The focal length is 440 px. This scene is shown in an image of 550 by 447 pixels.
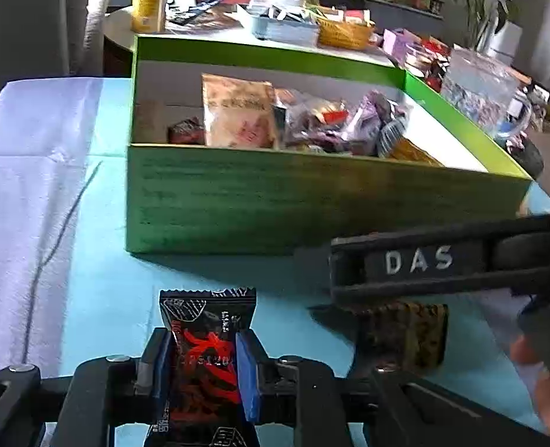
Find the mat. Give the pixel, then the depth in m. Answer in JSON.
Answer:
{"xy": [106, 255], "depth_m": 0.233}

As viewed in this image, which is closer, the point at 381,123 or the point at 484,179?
the point at 484,179

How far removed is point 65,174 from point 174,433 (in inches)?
8.71

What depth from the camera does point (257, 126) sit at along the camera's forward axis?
28.1 centimetres

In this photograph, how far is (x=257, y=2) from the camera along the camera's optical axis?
101.7 cm

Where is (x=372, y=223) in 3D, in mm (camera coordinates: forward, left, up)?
(267, -60, 0)

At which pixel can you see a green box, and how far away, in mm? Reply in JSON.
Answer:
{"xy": [259, 208], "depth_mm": 239}

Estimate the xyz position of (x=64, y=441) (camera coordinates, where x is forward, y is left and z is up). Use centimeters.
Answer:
(6.2, 3.4, -3.7)

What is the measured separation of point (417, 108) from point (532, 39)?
431.9cm

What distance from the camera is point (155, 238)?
0.773 feet

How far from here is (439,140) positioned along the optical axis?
0.388m

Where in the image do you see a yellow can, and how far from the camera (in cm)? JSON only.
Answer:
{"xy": [150, 8], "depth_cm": 89.0}

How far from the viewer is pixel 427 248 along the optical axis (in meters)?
0.141

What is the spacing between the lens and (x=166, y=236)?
9.32 inches

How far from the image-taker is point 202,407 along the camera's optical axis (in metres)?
0.128

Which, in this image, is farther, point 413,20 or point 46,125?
point 413,20

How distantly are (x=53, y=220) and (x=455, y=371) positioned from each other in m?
0.252

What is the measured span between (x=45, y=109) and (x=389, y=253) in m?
0.339

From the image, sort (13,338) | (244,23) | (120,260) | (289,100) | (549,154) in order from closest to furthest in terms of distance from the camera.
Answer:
(13,338), (120,260), (289,100), (244,23), (549,154)

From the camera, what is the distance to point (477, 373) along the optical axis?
22.5 cm
